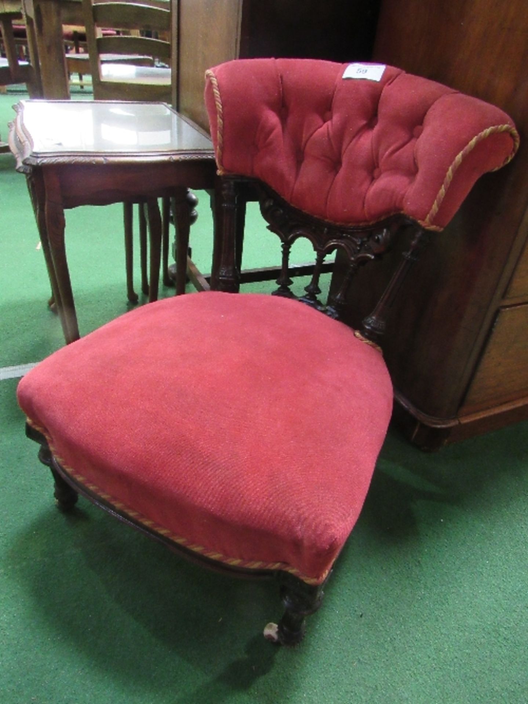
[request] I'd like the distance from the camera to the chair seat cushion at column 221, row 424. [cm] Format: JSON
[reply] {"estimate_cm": 81.9}
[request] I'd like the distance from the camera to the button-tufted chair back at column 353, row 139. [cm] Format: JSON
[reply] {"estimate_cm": 106.3}
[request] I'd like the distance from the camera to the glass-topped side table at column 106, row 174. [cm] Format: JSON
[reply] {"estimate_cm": 113.9}
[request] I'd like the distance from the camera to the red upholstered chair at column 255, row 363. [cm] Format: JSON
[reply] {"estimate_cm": 91.2}
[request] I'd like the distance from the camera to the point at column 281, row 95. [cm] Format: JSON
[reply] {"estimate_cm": 108.6}
